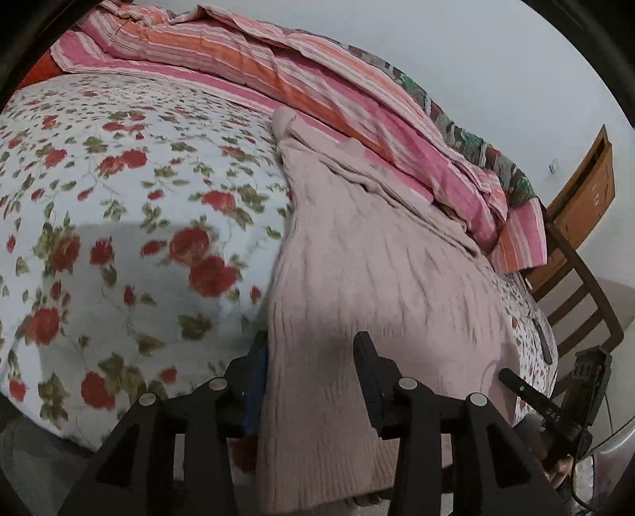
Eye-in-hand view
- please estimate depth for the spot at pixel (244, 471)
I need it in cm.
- Roughly 7.6 cm.
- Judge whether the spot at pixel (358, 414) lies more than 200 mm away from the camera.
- No
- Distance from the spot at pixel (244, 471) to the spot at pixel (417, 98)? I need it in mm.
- Around 817 mm.
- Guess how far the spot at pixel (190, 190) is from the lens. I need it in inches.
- Around 4.9 in.
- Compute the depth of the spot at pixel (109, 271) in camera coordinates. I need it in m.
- 0.082 m or so.
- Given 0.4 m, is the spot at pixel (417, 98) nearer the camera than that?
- No
